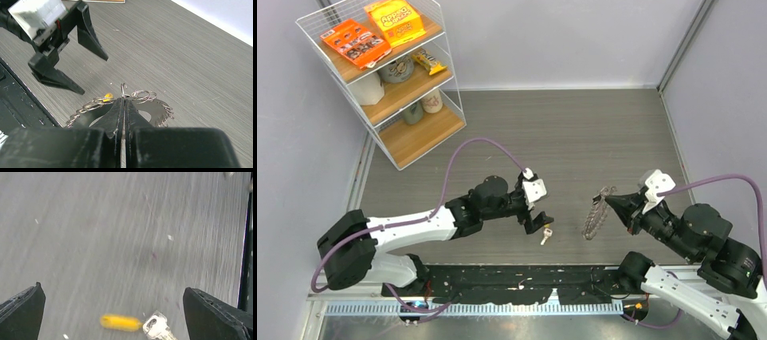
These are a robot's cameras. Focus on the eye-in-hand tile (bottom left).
sideways move needed to align with the yellow key at column 121, row 322?
Answer: 0.5 cm to the right
How far does the hand have to reach forward to get level with the yellow key at column 121, row 322?
Answer: 5.0 cm
The silver key at column 164, row 332 on the left side of the tool?
Answer: Nope
Still short of the silver key at column 164, row 332 after the jaws advance 6.1 cm straight ahead?
Answer: Nope
